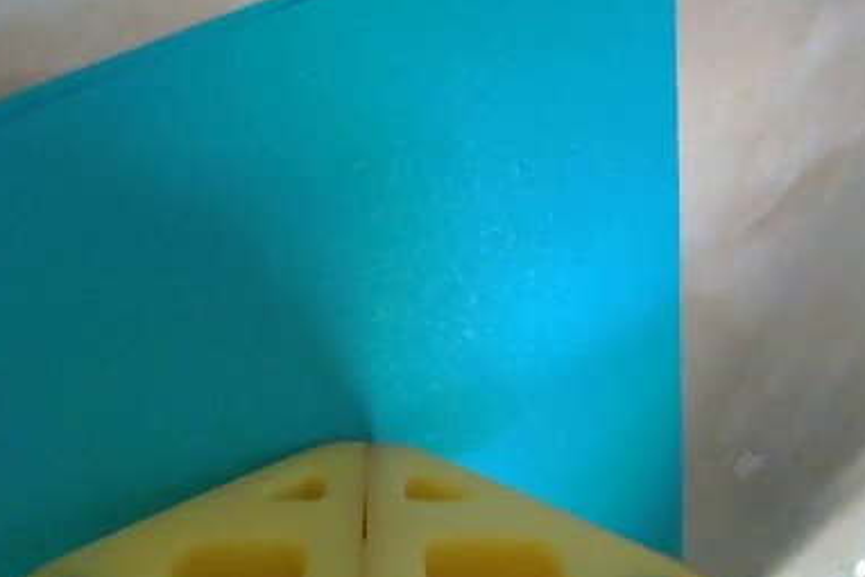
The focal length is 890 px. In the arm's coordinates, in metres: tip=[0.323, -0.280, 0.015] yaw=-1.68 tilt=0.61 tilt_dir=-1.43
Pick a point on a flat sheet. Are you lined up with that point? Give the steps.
Flat sheet: at (327, 182)
Spot straight below the gripper: (359, 486)
Gap right in the image ≈ -0.006 m
Gap up in the image ≈ 0.036 m
Image right, in the arm's axes = (cos(yaw), sin(yaw)) = (cos(-1.68), sin(-1.68)) = (-0.109, -0.994)
Image up, in the arm's axes = (-sin(yaw), cos(yaw)) = (0.994, -0.109)
Move = gap right × image right + gap up × image up = -0.006 × (-0.109, -0.994) + 0.036 × (0.994, -0.109) = (0.036, 0.002) m
Goal = tip + move = (0.323, -0.280) + (0.036, 0.002) = (0.359, -0.278) m
Distance to move = √(0.036² + 0.002²) = 0.036 m
Lined up (within 0.02 m)? 0.036 ≥ 0.02, so no
